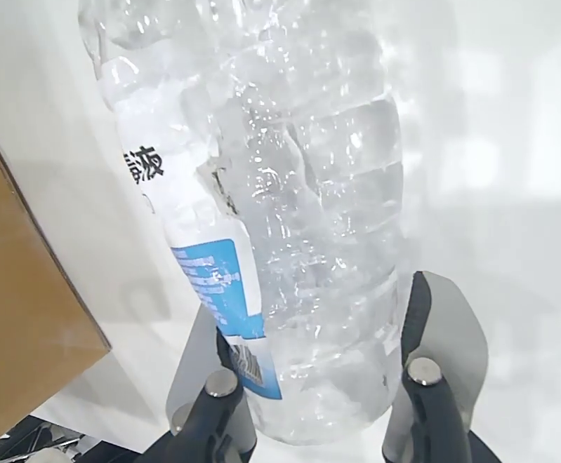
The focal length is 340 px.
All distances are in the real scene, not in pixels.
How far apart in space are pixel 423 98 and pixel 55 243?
0.822ft

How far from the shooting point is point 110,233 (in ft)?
0.708

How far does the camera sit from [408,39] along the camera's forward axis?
0.104m

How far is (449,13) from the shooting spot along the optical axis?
9.6cm

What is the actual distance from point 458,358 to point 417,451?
1.08 inches

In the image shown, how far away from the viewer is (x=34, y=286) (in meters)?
0.253

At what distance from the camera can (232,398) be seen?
0.080m

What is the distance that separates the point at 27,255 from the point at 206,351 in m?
0.219

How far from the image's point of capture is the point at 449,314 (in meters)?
0.089

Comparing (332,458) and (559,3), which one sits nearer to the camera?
(559,3)

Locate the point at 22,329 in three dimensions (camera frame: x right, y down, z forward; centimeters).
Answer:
(-17.4, 6.7, 24.3)

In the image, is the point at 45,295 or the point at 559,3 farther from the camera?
the point at 45,295

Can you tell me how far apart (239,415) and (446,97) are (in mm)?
108

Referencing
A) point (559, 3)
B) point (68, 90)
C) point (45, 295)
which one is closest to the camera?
point (559, 3)

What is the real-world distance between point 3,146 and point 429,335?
0.266 m

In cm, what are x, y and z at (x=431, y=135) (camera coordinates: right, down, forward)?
(4.8, -3.1, 11.0)

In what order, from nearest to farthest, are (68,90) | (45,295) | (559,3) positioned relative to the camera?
(559,3) < (68,90) < (45,295)

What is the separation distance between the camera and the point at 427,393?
0.228 ft

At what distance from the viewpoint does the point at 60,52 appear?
0.175 m

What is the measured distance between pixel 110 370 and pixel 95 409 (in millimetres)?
106

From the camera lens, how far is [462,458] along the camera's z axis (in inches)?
2.25

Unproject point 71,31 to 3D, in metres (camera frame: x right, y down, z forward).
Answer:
(-0.090, -0.085, 0.167)
